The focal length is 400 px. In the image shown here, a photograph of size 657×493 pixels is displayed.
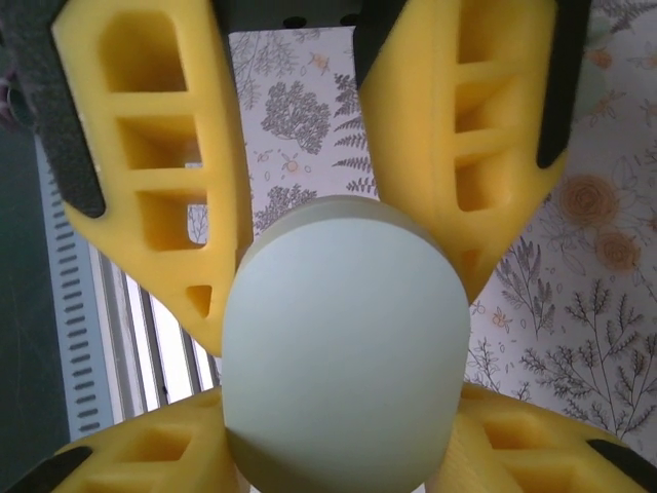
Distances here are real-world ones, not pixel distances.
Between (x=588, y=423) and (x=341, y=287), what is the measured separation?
29.7 cm

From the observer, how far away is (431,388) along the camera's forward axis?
65mm

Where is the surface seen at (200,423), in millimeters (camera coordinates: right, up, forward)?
(-23, -31, 70)

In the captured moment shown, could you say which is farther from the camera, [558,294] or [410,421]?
[558,294]

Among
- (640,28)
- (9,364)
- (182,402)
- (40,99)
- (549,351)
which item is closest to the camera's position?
(40,99)

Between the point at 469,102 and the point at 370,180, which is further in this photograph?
the point at 370,180

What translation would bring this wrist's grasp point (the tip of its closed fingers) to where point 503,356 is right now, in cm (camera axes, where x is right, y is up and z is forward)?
(12.2, -4.4, 19.3)

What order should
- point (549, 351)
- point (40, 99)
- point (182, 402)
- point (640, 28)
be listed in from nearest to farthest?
point (40, 99), point (182, 402), point (549, 351), point (640, 28)

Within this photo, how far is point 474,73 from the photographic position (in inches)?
2.43

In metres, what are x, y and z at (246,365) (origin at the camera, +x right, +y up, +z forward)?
(-0.014, -0.019, 0.064)

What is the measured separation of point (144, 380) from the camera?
0.322 m

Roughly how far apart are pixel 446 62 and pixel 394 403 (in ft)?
0.178

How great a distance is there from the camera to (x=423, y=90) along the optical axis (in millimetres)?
64

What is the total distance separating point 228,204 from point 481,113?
4.8cm

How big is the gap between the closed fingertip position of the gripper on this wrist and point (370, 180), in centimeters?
24.9

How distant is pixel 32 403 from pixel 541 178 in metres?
0.416

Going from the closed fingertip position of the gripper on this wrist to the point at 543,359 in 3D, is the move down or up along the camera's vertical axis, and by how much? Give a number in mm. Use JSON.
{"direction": "down", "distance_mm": 45}

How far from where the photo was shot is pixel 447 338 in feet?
0.208

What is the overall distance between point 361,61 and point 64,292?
0.363 meters

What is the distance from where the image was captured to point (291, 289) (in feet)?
0.198

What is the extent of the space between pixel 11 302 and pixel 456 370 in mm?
421

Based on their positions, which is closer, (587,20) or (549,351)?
(587,20)

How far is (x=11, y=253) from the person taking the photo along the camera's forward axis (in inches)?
14.28

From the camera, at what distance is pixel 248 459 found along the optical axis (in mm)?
69

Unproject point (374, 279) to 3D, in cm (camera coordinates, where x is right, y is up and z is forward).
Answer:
(0.6, -0.5, 6.0)

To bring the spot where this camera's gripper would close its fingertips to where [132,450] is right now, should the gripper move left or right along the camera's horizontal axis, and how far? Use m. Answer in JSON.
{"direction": "left", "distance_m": 0.034}

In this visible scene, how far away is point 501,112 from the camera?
6.8 centimetres
